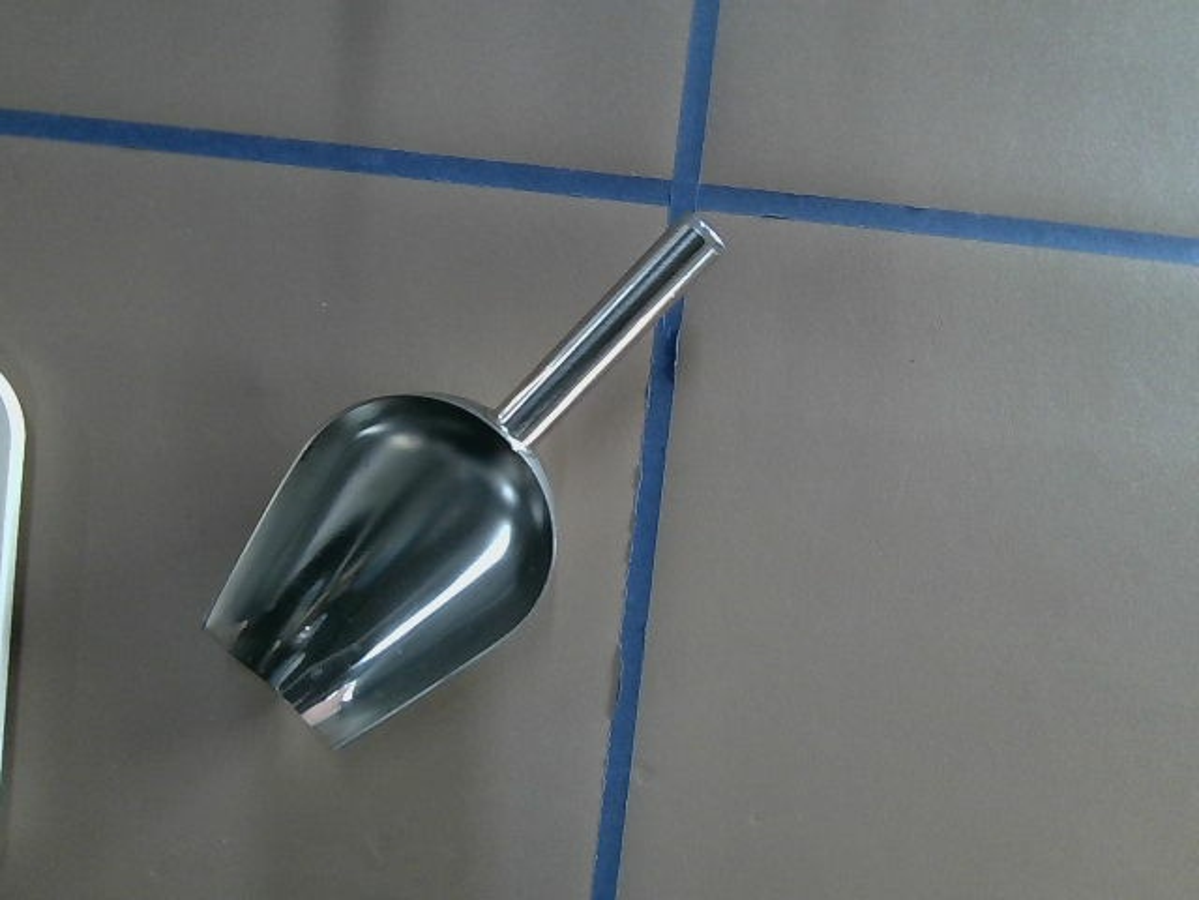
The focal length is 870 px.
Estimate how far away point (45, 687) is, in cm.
34.6
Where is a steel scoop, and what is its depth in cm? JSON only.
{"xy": [394, 563], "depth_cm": 31.2}
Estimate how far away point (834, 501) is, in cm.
34.3
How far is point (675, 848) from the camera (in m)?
0.352
